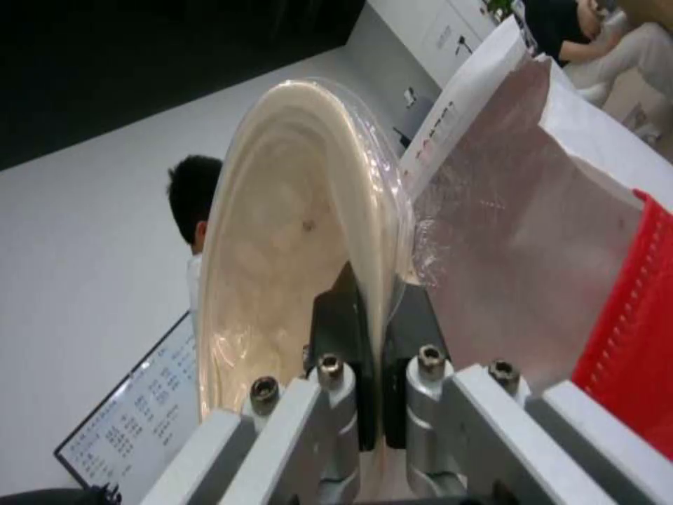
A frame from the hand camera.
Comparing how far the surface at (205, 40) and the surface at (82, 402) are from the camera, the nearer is the surface at (82, 402).
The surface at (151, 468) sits 6.9 feet from the camera.
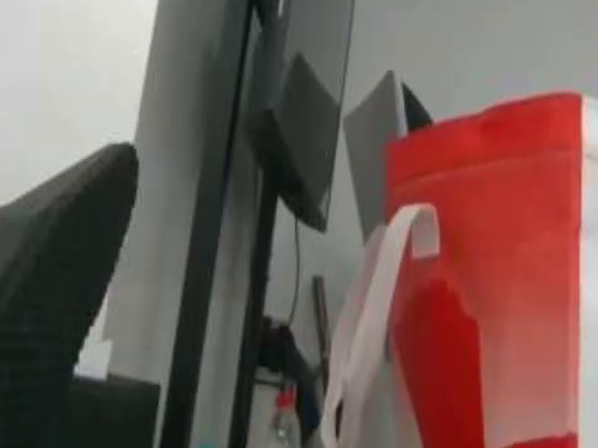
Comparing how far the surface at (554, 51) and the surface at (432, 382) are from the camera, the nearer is the surface at (432, 382).
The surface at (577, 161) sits 1.0 feet from the camera.
